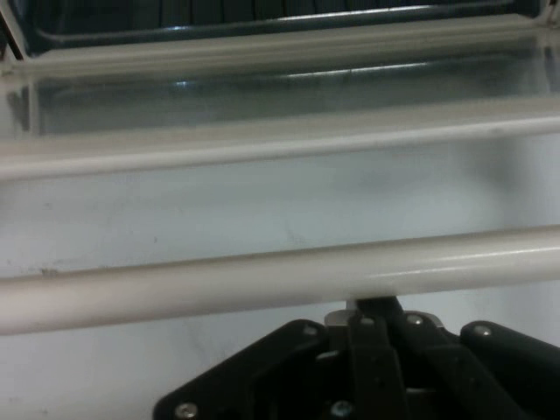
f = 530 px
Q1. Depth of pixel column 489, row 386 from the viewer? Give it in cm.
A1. 10.2 cm

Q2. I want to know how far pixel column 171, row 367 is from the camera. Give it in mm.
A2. 298 mm

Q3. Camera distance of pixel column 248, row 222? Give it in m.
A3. 0.354 m

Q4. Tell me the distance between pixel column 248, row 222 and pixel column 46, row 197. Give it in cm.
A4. 14.2 cm

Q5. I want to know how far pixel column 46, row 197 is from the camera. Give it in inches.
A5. 14.6 in

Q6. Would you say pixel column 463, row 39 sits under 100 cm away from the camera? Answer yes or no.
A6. yes

